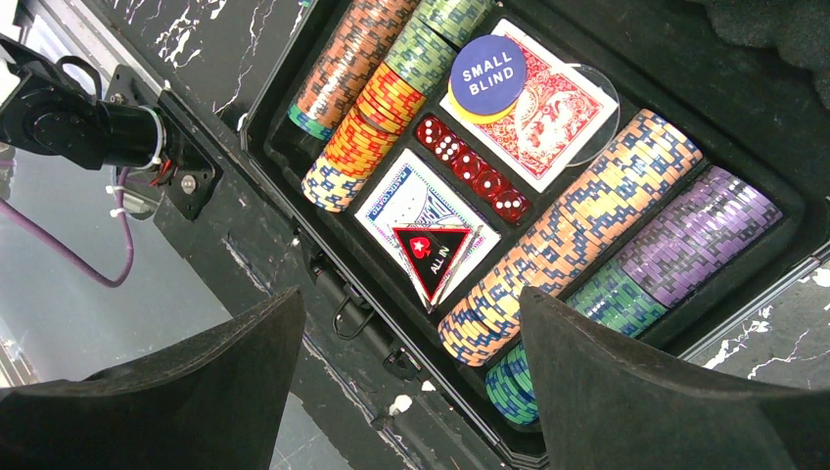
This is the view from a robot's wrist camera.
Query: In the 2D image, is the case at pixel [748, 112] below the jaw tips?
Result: No.
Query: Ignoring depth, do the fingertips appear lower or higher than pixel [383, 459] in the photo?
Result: The fingertips are higher in the photo.
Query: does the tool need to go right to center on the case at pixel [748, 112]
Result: Yes
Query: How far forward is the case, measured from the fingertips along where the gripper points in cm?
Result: About 7.9 centimetres along the axis.
